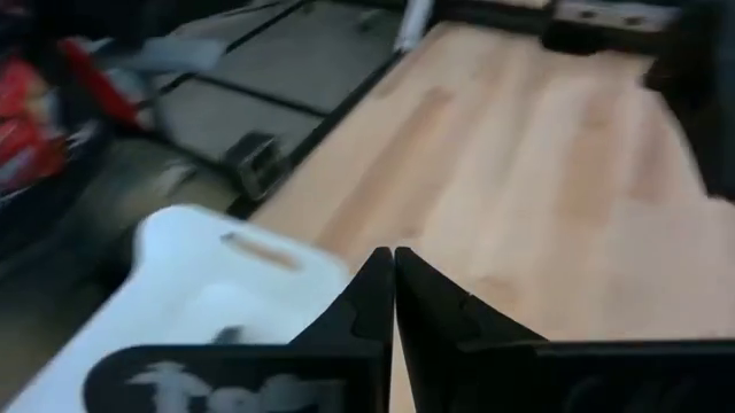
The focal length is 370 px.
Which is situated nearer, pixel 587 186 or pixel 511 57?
pixel 587 186

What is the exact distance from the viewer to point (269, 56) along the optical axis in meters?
2.306

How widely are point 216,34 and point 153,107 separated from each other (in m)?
2.110

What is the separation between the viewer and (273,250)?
242 millimetres

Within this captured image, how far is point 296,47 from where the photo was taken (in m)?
2.366

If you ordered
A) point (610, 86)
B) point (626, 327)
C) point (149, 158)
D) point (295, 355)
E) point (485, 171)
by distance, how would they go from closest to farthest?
point (295, 355) < point (626, 327) < point (485, 171) < point (610, 86) < point (149, 158)

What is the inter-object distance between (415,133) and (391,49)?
196mm

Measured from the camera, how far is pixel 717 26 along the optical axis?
0.159 m

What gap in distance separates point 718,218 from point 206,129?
192.0cm

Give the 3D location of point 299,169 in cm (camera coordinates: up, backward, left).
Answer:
(3.7, -37.6, 6.6)

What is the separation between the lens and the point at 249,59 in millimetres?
2308

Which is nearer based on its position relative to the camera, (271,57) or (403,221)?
(403,221)

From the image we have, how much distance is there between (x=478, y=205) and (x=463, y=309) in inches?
10.92

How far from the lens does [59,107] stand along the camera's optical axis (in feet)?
1.794

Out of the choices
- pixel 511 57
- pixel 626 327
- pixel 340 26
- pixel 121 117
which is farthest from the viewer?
pixel 340 26

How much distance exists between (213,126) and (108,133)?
130.4cm

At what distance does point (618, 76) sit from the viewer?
45.9 centimetres

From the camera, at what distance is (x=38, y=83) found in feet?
1.729

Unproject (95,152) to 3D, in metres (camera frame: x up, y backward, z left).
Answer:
(0.086, -0.587, 0.426)

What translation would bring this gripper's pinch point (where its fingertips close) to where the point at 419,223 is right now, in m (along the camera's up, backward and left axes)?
(0.004, -0.214, -0.037)

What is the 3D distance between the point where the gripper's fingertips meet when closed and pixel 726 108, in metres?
0.145

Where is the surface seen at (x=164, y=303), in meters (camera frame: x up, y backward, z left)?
(-0.069, -0.264, 0.142)

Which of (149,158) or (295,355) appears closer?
(295,355)

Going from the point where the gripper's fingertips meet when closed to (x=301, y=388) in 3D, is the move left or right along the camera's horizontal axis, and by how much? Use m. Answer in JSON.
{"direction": "left", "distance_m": 0.017}

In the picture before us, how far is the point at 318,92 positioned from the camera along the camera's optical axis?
2004 mm

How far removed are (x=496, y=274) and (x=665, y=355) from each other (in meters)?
0.263

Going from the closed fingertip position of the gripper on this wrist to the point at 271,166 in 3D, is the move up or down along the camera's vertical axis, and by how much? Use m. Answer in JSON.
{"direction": "up", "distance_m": 0.054}
